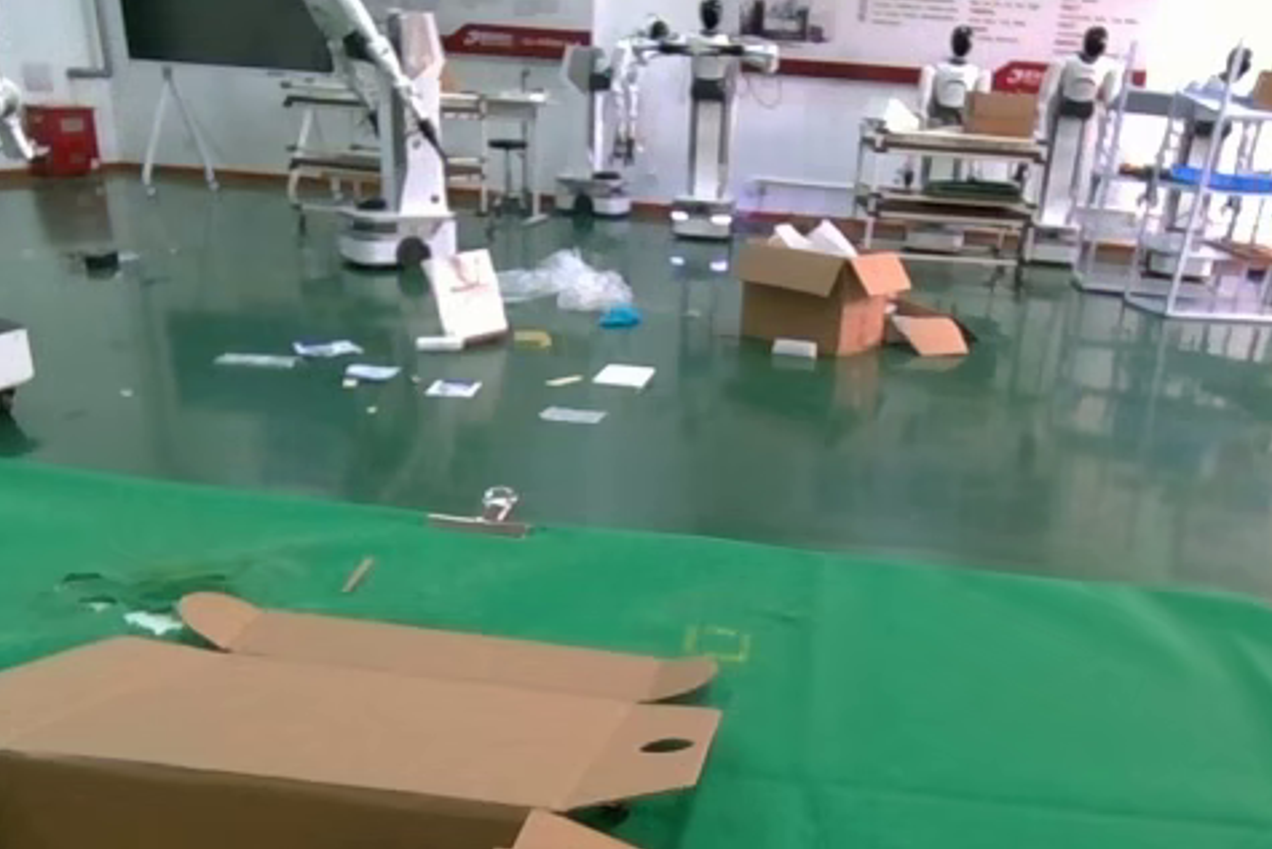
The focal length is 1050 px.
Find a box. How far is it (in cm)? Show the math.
Pixel: (812, 295)
Opposite edges: (745, 294), (884, 307)
Size in the image = √((884 − 745)² + (307 − 294)²) = 140 px
True size ≈ 57.5 cm
Depth = focal length × true size / size in the image = 1050 × 57.5 / 140 = 431.2 cm
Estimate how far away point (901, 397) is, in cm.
387.7
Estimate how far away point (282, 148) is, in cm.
609.5
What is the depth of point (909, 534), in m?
2.826
